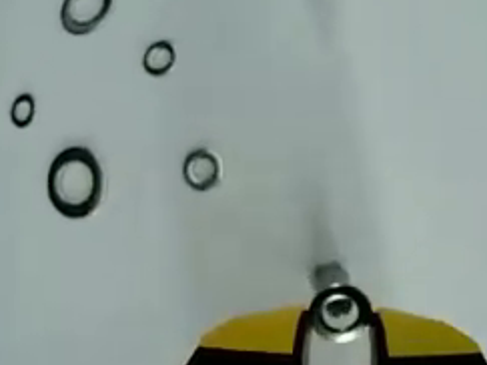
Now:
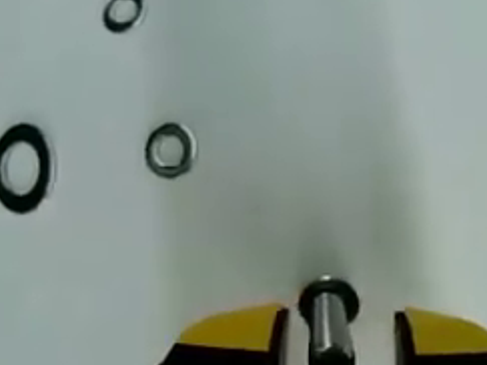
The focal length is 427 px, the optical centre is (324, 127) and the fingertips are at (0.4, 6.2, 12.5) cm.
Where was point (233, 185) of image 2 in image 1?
[253, 199]
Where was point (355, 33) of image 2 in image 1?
[343, 81]
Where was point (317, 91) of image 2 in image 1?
[315, 126]
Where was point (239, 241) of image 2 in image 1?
[257, 243]
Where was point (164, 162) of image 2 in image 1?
[198, 179]
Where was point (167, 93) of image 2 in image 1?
[198, 125]
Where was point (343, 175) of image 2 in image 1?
[338, 194]
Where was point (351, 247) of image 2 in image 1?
[346, 253]
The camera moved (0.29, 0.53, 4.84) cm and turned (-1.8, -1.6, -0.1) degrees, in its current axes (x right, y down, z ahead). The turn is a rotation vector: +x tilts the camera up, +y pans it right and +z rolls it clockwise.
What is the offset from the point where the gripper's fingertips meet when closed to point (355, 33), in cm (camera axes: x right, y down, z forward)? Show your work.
In image 1: (343, 81)
Lens distortion: small
Without the rotation = (343, 81) rotated by (1.8, 1.6, 0.1) degrees = (355, 67)
Parallax in y = 67 - 33 = 34 px
Pixels from centre = 67 - 127 = -60 px
Depth = (focal length * move down - pixels from centre * move ahead) / parallax = (427 * 0.53 - (-60) * 4.84) / 34 = (226.31 - (-290.4)) / 34 = 516.71 / 34 = 15.2 cm
Right of the camera = (x - centre x) * depth / focal length = (355 - 324) * 15.2 / 427 = 1.1 cm
Down from the camera = (y - centre y) * depth / focal length = (33 - 127) * 15.2 / 427 = -3.3 cm
Offset = (right, down, depth) - fingertips = (1.1, -3.3, 15.2) - (0.4, 6.2, 12.5) = (0.7, -9.5, 2.7) cm
Between the fingers? no
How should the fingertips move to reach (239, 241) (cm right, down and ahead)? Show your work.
In image 1: (257, 243)
Lens distortion: small
Without the rotation = (257, 243) rotated by (1.8, 1.6, 0.1) degrees = (269, 228)
Parallax in x = 269 - 239 = 30 px
Pixels from centre = 269 - 324 = -55 px
Depth = (focal length * move right - pixels from centre * move ahead) / parallax = (427 * 0.29 - (-55) * 4.84) / 30 = (123.83 - (-266.2)) / 30 = 390.03 / 30 = 13.0 cm
Right of the camera ≈ -2.7 cm
Down from the camera ≈ 3.6 cm
Offset = (right, down, depth) - fingertips = (-2.7, 3.6, 13.0) - (0.4, 6.2, 12.5) = (-3.1, -2.6, 0.5) cm
Between the fingers? no
